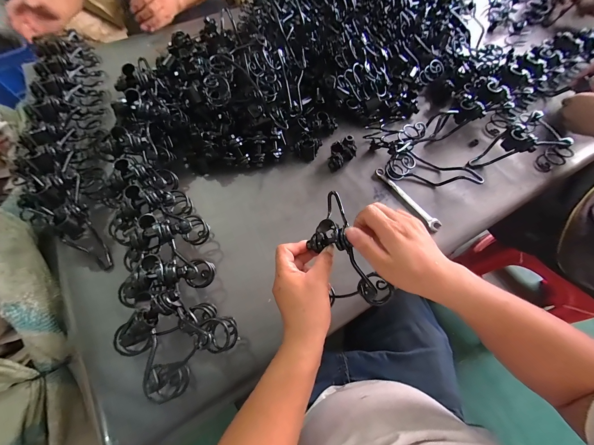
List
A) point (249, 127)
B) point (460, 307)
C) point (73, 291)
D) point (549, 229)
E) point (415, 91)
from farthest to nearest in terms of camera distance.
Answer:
point (549, 229), point (415, 91), point (249, 127), point (73, 291), point (460, 307)

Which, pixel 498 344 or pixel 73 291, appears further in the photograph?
pixel 73 291

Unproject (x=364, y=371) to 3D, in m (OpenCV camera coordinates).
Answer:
(0.123, 0.273, 0.480)

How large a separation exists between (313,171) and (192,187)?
9.75 inches

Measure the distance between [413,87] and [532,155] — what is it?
0.964 ft

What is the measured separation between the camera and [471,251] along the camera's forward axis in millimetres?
1063

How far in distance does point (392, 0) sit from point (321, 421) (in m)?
0.80

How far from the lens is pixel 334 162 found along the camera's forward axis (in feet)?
1.75

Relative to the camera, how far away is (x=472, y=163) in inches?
21.97

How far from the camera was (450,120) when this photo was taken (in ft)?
1.89

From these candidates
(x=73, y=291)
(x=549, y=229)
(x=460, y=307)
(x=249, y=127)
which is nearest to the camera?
(x=460, y=307)

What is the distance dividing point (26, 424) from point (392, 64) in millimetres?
992

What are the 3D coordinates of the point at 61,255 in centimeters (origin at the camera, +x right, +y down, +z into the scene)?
(-41.8, 5.9, 46.7)

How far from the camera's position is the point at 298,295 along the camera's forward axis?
0.32 metres

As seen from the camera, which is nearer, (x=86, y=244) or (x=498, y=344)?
(x=498, y=344)

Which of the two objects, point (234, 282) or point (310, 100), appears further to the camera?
point (310, 100)

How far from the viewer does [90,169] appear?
51.5 centimetres

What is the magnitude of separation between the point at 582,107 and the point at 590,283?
0.45m

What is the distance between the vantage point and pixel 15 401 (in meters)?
0.41

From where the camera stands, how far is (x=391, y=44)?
24.80 inches

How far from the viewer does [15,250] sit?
451mm

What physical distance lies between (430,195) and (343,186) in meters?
0.17

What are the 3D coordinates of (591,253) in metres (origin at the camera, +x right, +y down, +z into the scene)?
(0.725, 0.077, 0.646)
